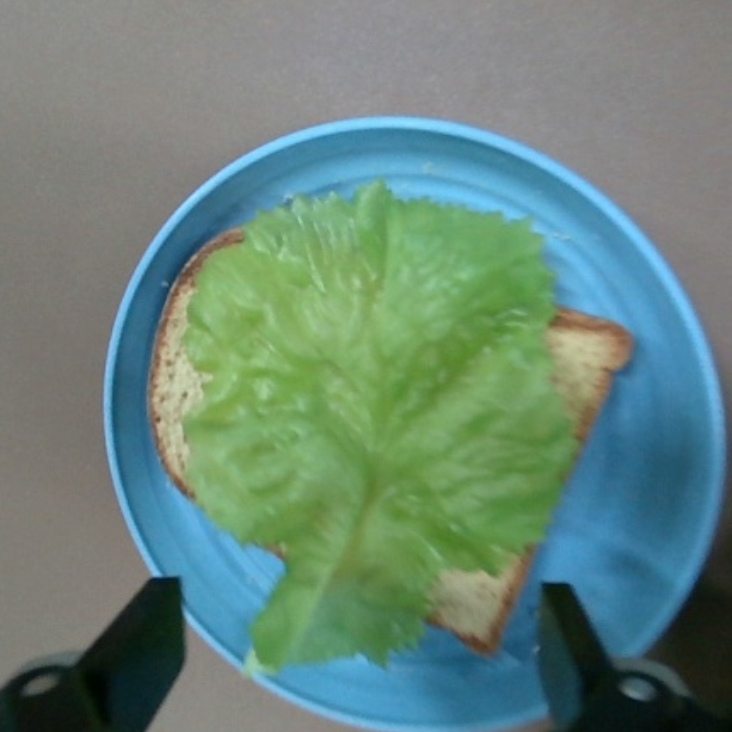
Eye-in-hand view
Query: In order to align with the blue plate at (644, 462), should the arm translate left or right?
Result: right
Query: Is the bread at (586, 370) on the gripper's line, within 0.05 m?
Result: nope
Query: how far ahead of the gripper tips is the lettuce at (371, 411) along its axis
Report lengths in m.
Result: About 0.027 m.
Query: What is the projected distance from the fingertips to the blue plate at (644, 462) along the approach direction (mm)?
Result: 36 mm in the pointing direction.
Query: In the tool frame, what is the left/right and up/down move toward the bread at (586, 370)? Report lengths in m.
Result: Move the gripper 0.061 m to the right and 0.054 m up.
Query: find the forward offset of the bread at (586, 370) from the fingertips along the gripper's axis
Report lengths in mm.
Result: 30 mm from the fingertips.
